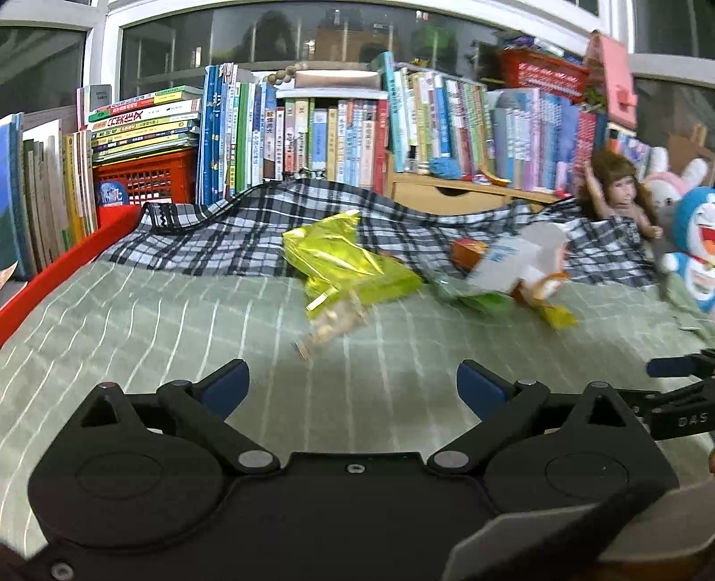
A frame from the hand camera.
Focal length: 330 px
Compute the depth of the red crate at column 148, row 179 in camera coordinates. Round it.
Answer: ~20 in
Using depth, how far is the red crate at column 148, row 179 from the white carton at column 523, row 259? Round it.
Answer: ~24 in
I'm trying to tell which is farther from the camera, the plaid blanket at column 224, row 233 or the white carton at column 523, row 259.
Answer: The plaid blanket
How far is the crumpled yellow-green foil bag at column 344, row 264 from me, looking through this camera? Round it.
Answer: ~15 in
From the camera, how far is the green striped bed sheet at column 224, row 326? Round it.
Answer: ~11 in
